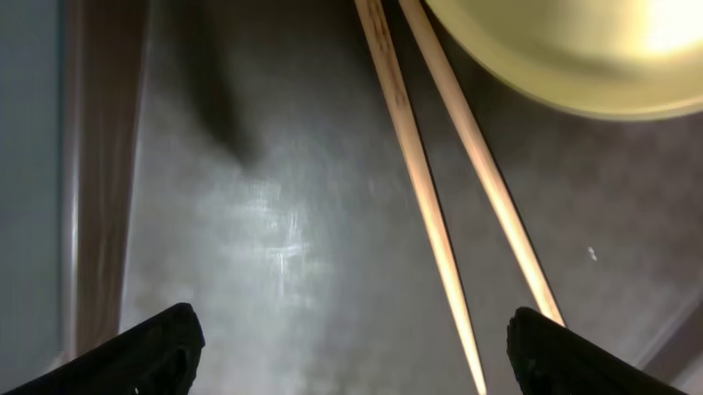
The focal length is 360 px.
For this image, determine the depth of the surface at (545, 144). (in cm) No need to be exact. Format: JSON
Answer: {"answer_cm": 14}
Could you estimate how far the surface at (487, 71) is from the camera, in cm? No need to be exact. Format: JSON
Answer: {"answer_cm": 13}
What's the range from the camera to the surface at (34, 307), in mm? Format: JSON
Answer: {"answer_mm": 119}
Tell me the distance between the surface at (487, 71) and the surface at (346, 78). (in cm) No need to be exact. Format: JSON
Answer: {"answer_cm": 5}
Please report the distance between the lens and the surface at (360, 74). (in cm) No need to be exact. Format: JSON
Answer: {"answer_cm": 12}
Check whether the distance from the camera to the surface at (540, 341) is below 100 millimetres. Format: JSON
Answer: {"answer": true}
